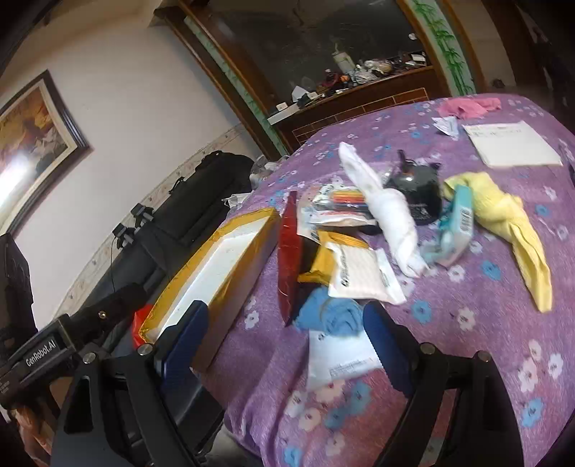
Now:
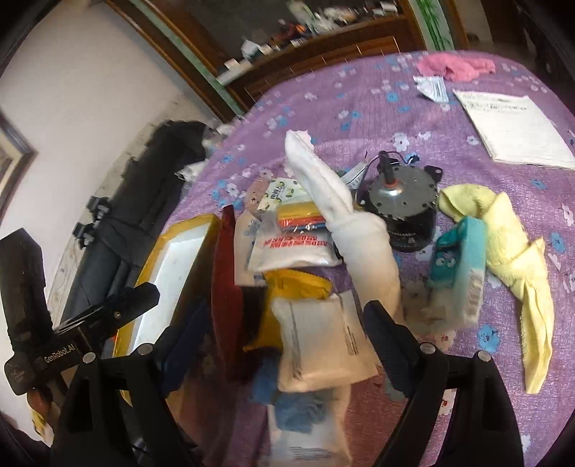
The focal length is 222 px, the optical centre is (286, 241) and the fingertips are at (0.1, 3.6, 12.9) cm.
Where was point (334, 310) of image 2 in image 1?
[371, 257]
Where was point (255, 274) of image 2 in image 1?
[312, 233]
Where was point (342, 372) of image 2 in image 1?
[378, 292]
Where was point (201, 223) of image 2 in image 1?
[260, 217]
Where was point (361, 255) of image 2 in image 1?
[389, 211]
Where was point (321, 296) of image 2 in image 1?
[361, 246]
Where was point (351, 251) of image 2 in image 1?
[382, 210]
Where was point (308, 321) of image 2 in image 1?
[352, 256]
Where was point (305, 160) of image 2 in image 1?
[352, 158]
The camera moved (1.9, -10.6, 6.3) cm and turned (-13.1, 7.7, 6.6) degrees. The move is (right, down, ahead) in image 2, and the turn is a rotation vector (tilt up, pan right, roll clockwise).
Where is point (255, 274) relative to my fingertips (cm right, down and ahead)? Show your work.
Match in image 1: (312, 233)
Lens distortion: small
Without the rotation = (312, 233) rotated by (13.1, -7.7, -6.6) degrees = (278, 180)
Shift in y = 180 − 274 = -94 px
Pixels from centre = 180 − 241 = -61 px
Depth = (focal length × move down − pixels from centre × move ahead) / shift = (222 × (-10.6) − (-61) × 6.3) / (-94) = (-2353.2 − (-384.3)) / (-94) = -1968.9 / (-94) = 20.9 cm
Right of the camera = (x − centre x) × depth / focal length = (255 − 286) × 20.9 / 222 = -2.9 cm
Down from the camera = (y − centre y) × depth / focal length = (274 − 241) × 20.9 / 222 = 3.1 cm
Offset = (right, down, depth) − fingertips = (-2.9, 3.1, 20.9) − (0.1, 3.6, 12.9) = (-3.0, -0.5, 8.0) cm
Would the fingertips close on that exact spot? no
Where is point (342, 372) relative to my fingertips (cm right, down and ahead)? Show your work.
Match in image 1: (378, 292)
Lens distortion: too large to triangulate
Depth by eye ≈ 13.1 cm
Right of the camera ≈ 3.9 cm
Down from the camera ≈ 9.1 cm
Offset = (right, down, depth) − fingertips = (3.9, 9.1, 13.1) − (0.1, 3.6, 12.9) = (3.8, 5.5, 0.2) cm
Would the fingertips close on that exact spot? no
